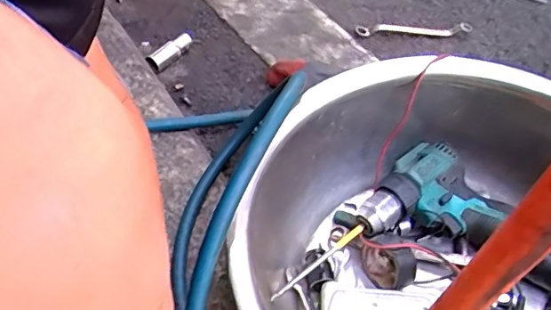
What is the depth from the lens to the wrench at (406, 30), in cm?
83.3
